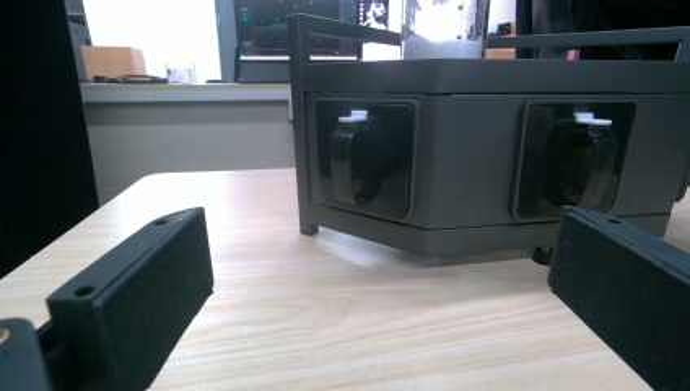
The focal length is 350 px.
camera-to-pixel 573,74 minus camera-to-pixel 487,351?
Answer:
4.7 cm more distance.
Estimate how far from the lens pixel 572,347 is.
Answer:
About 15.5 cm.
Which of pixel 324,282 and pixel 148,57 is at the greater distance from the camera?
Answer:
Pixel 148,57 is deeper.
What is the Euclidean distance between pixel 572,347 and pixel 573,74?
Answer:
About 14.7 cm apart.
